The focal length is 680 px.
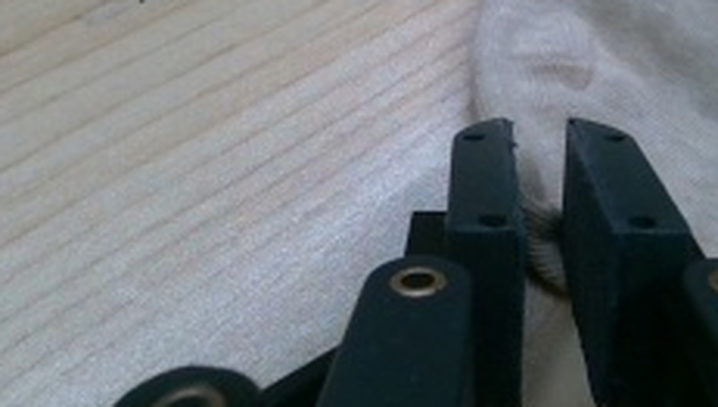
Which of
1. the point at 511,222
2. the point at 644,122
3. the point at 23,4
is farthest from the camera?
the point at 23,4

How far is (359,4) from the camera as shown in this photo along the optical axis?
5.43 inches

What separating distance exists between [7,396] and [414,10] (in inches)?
3.72

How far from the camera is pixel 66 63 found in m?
0.14

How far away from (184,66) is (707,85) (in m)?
0.10

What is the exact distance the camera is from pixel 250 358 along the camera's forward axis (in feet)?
0.36

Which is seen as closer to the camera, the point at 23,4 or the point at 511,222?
the point at 511,222

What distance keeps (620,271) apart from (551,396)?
3.8 cm

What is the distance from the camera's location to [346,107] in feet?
0.42

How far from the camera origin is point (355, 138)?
124mm

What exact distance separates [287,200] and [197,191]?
1.6 cm

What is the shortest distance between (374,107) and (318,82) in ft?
0.04

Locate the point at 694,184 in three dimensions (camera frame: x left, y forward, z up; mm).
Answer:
(-51, 96, 3)

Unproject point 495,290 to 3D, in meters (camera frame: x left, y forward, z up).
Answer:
(-0.015, 0.075, -0.010)

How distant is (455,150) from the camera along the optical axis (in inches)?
3.48

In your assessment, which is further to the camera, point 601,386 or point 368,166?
point 368,166

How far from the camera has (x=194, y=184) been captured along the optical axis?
123 mm

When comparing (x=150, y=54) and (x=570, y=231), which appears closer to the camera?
(x=570, y=231)

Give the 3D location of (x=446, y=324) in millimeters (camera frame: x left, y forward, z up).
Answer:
(-8, 63, -11)

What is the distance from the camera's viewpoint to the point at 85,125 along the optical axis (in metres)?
0.13

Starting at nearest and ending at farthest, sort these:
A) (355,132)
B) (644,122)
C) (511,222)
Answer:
(511,222)
(644,122)
(355,132)

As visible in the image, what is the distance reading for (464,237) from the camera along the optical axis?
7.3 centimetres
